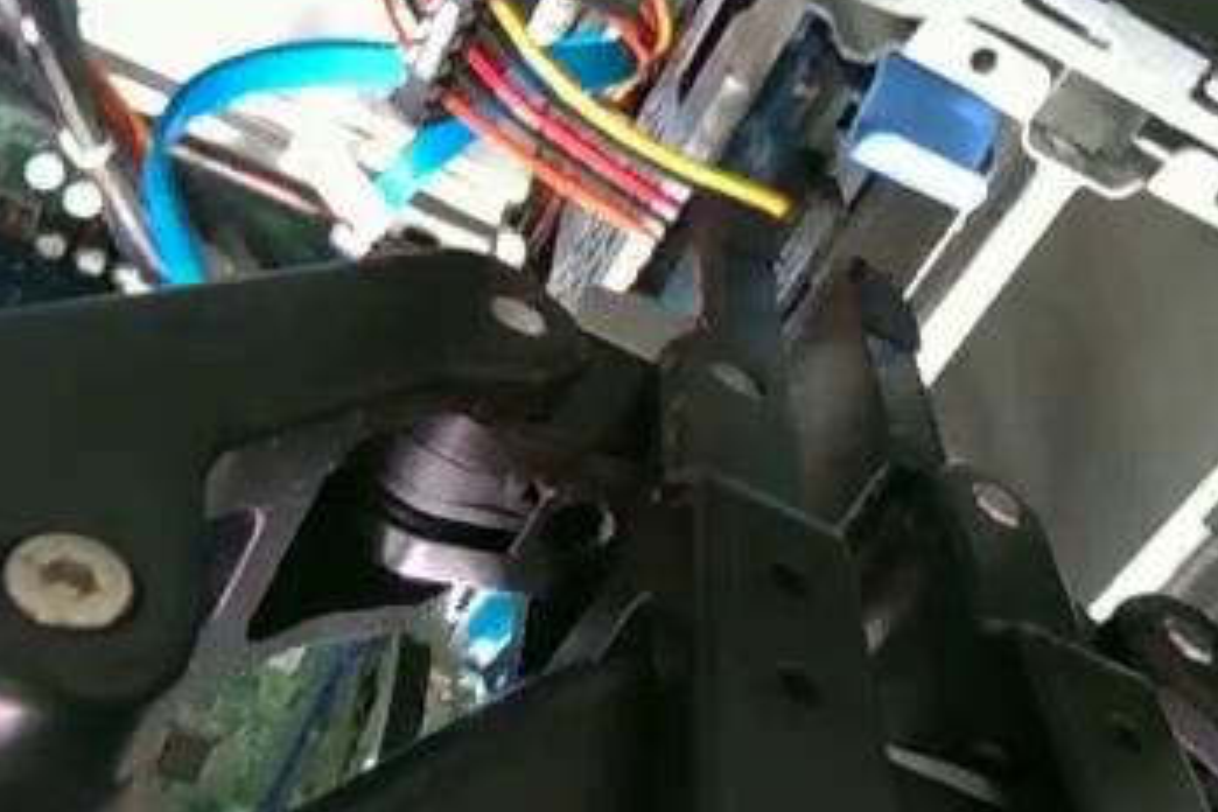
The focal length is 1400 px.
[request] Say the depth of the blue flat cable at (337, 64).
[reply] 19.4 centimeters
